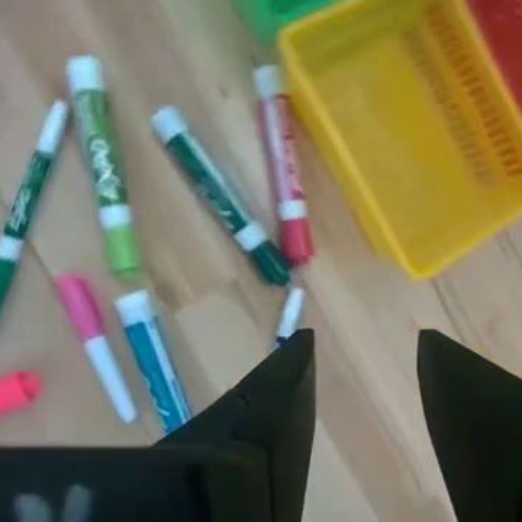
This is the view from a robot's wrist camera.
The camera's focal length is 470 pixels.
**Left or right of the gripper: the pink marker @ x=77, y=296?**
Left.

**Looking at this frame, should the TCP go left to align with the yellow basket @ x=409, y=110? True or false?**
False.

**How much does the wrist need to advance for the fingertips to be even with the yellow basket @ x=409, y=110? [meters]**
0.235 meters.

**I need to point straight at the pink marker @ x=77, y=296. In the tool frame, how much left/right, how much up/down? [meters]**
Left: 0.141 meters; down: 0.048 meters.

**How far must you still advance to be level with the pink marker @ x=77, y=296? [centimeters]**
13.2 centimeters.

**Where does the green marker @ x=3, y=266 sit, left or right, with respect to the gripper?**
Left.

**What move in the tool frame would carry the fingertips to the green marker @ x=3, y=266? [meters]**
Left: 0.175 meters; down: 0.030 meters; forward: 0.130 meters.

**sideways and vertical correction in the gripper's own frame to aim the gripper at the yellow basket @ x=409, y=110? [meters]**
Right: 0.047 meters; up: 0.041 meters.

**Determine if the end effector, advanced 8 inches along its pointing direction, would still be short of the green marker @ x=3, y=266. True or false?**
False.

